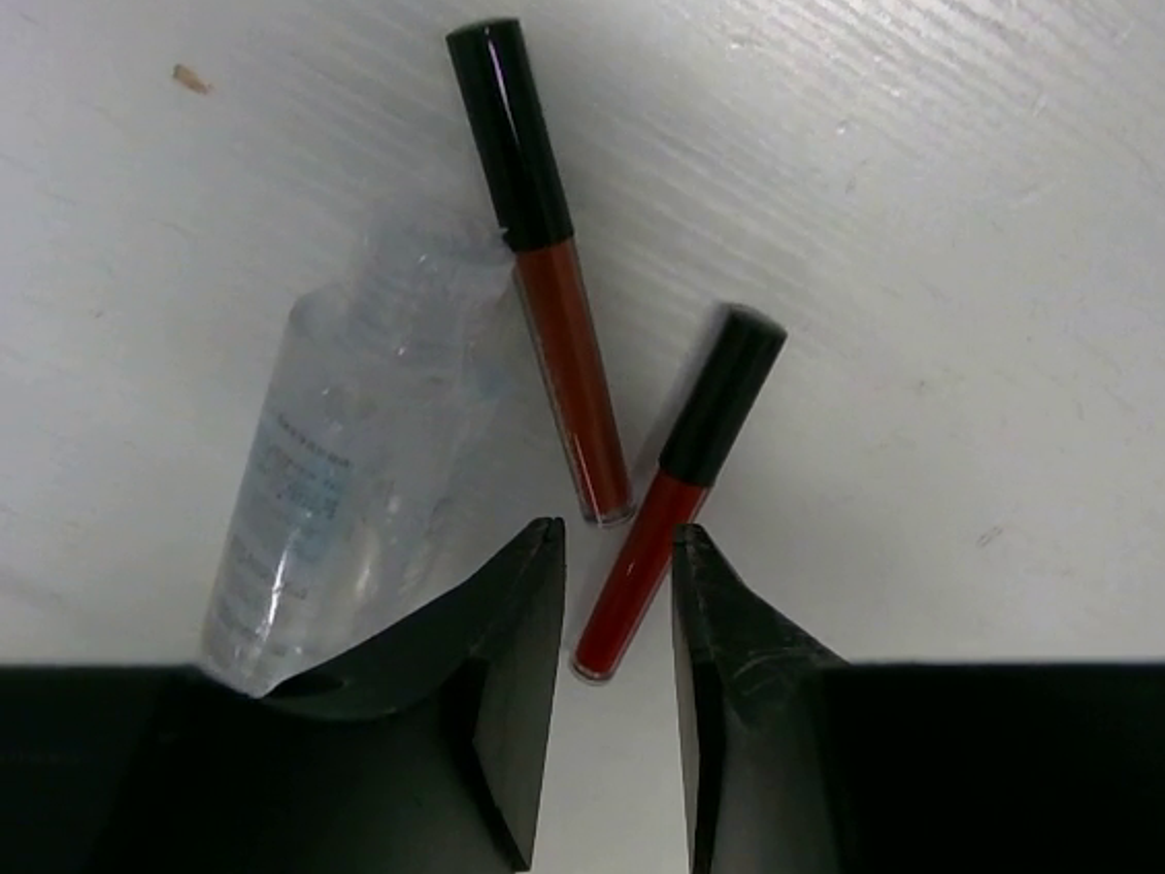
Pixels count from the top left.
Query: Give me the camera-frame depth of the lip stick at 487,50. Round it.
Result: 14 cm.
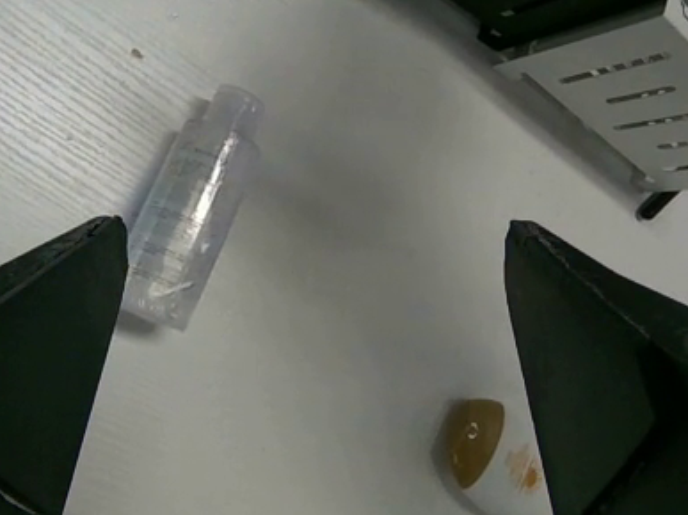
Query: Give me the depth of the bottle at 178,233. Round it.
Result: 31 cm.
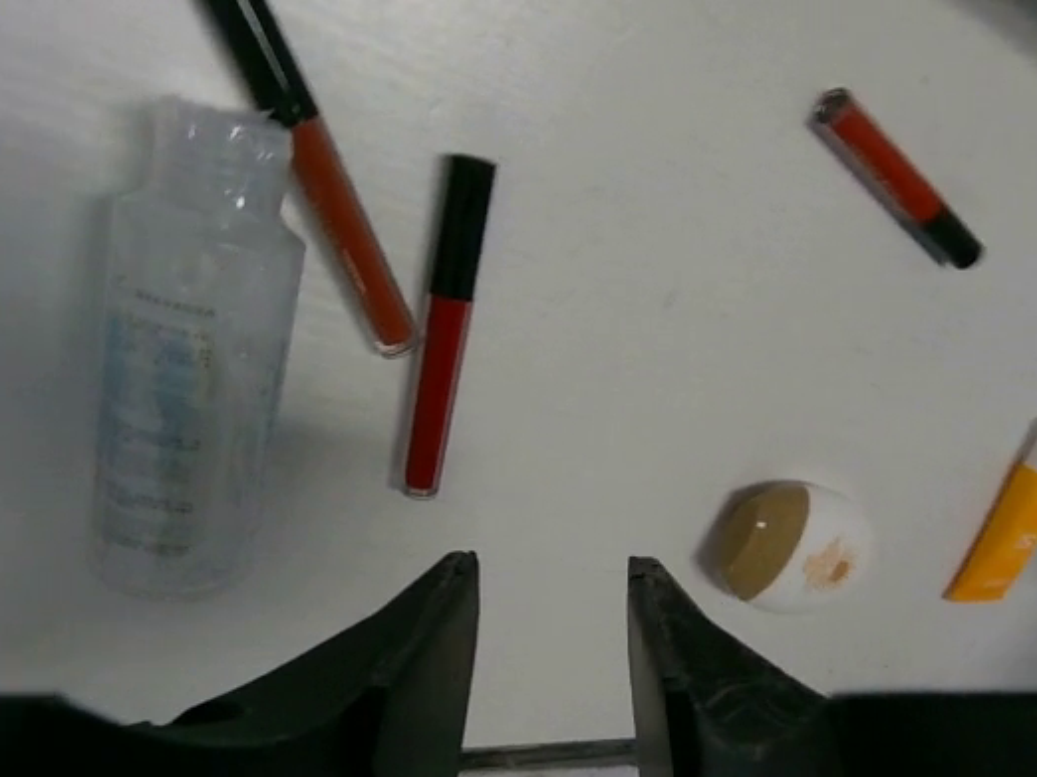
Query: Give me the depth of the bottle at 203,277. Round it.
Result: 17 cm.
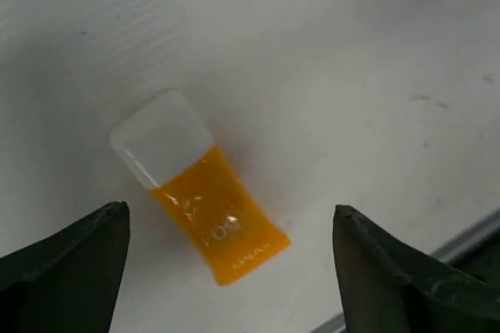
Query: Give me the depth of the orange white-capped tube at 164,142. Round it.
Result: 19 cm.
